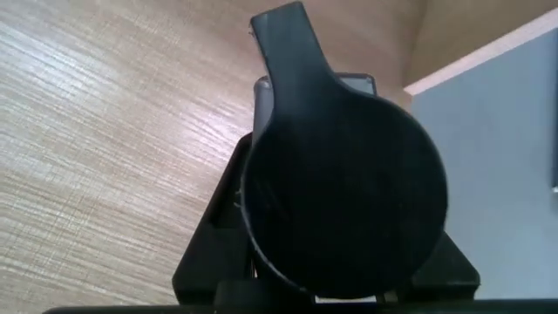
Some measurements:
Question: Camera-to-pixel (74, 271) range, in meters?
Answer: Maybe 0.18 metres.

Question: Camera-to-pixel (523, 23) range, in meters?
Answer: Maybe 0.18 metres.

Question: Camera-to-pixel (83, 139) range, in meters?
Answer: Maybe 0.20 metres.

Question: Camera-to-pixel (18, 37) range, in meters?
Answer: Maybe 0.19 metres.

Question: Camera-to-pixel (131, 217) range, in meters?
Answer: Maybe 0.20 metres.

